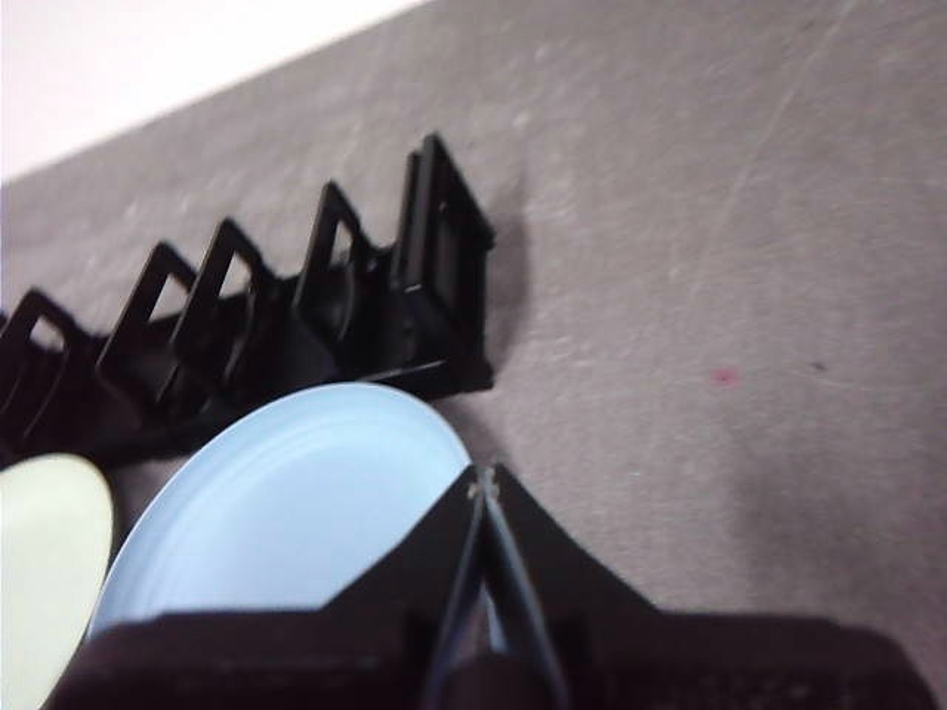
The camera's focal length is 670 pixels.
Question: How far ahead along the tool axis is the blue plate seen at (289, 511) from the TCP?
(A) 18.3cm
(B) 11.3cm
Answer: A

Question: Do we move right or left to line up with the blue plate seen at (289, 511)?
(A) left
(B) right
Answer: A

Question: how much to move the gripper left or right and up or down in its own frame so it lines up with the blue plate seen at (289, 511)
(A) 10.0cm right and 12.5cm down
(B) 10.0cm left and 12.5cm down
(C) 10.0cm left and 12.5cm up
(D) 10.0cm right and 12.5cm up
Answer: B

